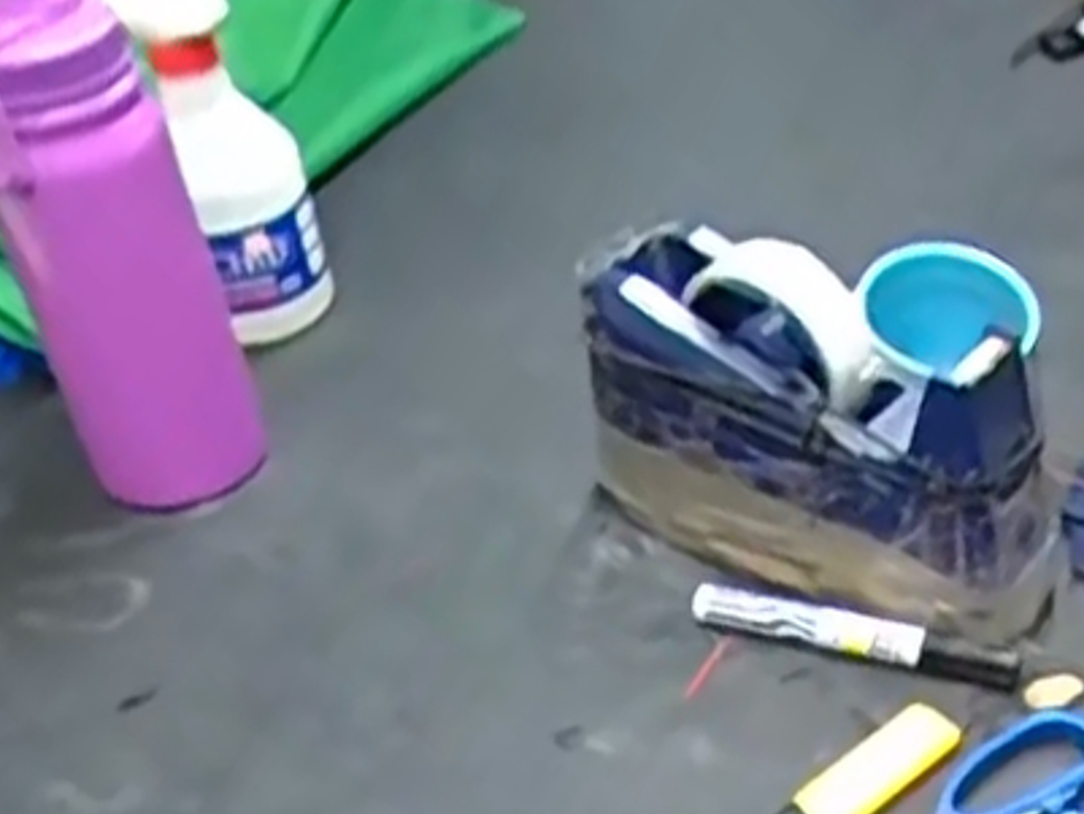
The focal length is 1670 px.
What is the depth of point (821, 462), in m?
0.635
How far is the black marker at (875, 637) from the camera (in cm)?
65.7
